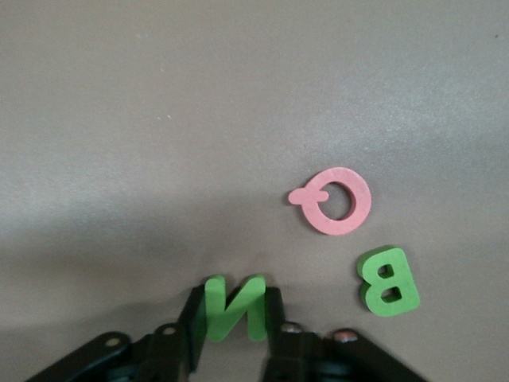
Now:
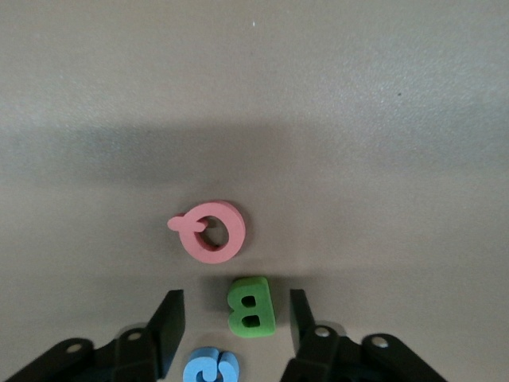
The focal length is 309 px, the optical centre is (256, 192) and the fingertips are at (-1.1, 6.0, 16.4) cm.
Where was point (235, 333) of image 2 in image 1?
[375, 313]
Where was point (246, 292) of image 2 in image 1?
[382, 260]
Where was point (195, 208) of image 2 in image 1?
[316, 176]
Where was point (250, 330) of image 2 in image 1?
[392, 306]
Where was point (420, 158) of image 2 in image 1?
out of view
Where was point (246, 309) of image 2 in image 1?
[384, 280]
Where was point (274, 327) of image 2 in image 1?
[418, 298]
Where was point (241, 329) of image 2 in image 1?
[381, 307]
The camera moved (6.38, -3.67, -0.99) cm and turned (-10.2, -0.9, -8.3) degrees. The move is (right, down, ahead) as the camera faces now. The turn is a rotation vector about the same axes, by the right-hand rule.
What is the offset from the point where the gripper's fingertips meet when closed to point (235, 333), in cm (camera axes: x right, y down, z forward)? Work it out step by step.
In image 1: (375, 313)
Lens distortion: small
Corrected for the turn = (375, 313) rotated by (10.2, 0.9, 8.3) degrees = (360, 269)
Parallax in x = 360 - 235 = 125 px
Pixels from centre = 360 - 256 = 104 px
Depth = (focal length · move right - pixels from centre · move ahead) / parallax = (309 · 6.38 - 104 · (-0.99)) / 125 = (1971.42 - (-102.96)) / 125 = 2074.38 / 125 = 16.6 cm
Right of the camera = (x - centre x) · depth / focal length = (235 - 256) · 16.6 / 309 = -1.1 cm
Down from the camera = (y - centre y) · depth / focal length = (333 - 192) · 16.6 / 309 = 7.6 cm
Offset = (right, down, depth) - fingertips = (-1.1, 7.6, 16.6) - (-1.1, 6.0, 16.4) = (0.0, 1.6, 0.2) cm
Between the fingers? maybe
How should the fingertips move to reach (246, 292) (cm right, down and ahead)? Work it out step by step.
In image 1: (382, 260)
Lens distortion: small
Corrected for the turn = (382, 260) rotated by (10.2, 0.9, 8.3) degrees = (377, 222)
Parallax in x = 377 - 246 = 131 px
Pixels from centre = 377 - 256 = 121 px
Depth = (focal length · move right - pixels from centre · move ahead) / parallax = (309 · 6.38 - 121 · (-0.99)) / 131 = (1971.42 - (-119.79)) / 131 = 2091.21 / 131 = 16.0 cm
Right of the camera = (x - centre x) · depth / focal length = (246 - 256) · 16.0 / 309 = -0.5 cm
Down from the camera = (y - centre y) · depth / focal length = (292 - 192) · 16.0 / 309 = 5.2 cm
Offset = (right, down, depth) - fingertips = (-0.5, 5.2, 16.0) - (-1.1, 6.0, 16.4) = (0.6, -0.8, -0.4) cm
Between the fingers? yes
